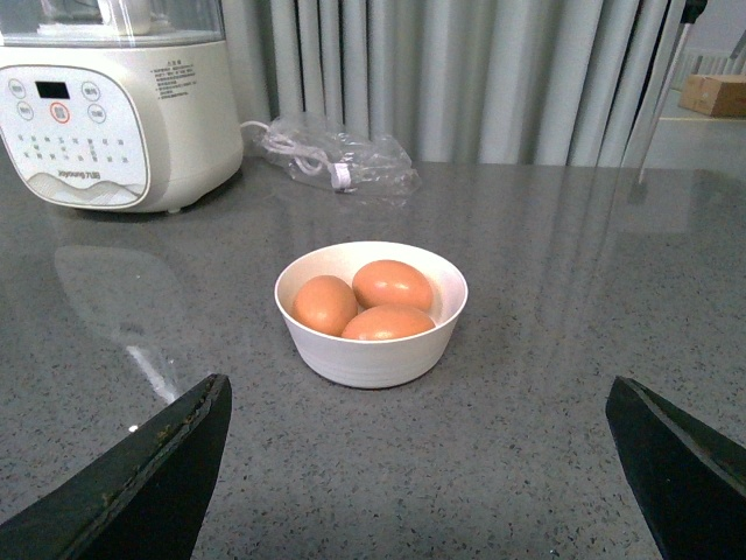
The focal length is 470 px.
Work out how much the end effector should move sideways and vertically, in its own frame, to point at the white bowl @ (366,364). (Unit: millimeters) 12 millimeters to the left and 96 millimeters down
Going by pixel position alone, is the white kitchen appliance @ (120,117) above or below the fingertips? Above
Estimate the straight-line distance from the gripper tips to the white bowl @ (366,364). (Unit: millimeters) About 157 millimeters
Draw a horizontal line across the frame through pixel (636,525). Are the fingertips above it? Yes
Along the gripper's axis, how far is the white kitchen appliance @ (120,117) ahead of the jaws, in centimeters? About 36.7 centimeters
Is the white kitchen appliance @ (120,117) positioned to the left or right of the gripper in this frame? Left
